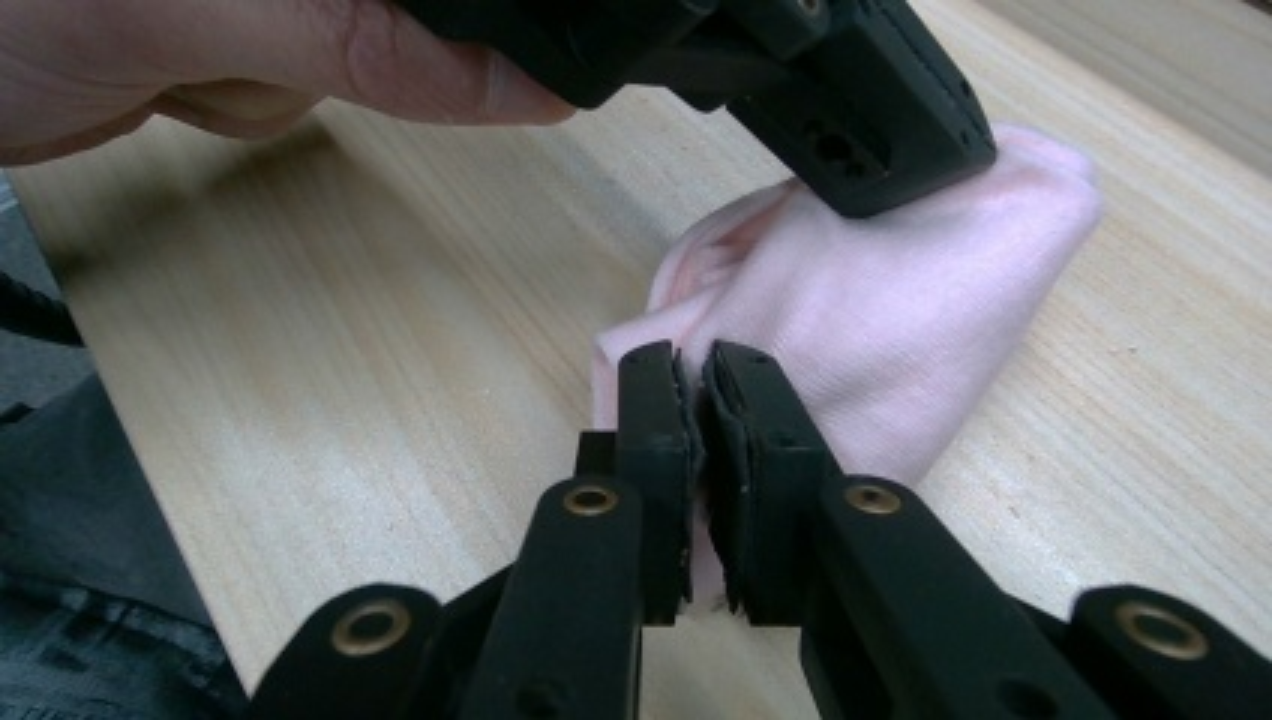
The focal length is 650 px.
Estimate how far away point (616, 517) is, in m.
0.064
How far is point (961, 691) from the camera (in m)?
0.044
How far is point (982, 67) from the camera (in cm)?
15.2
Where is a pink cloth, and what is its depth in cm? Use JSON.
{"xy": [883, 301], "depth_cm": 9.0}
